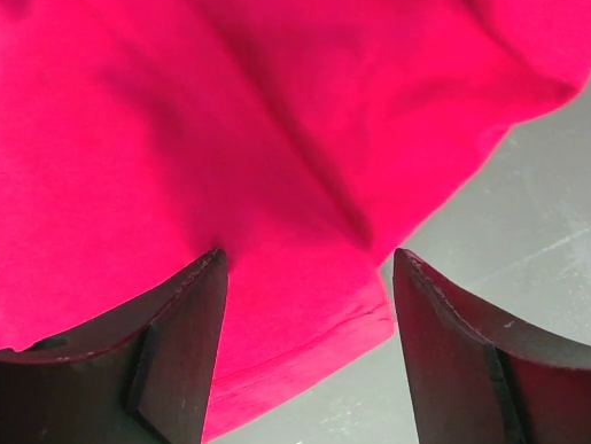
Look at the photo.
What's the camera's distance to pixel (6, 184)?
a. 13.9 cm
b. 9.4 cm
a
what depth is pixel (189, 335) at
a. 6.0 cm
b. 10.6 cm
b
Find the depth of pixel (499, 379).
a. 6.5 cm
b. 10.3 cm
a
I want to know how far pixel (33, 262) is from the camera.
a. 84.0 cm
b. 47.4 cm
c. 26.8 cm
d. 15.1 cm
d
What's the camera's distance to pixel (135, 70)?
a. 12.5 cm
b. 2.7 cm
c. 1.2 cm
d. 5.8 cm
a
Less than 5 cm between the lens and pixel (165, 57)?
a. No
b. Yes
a
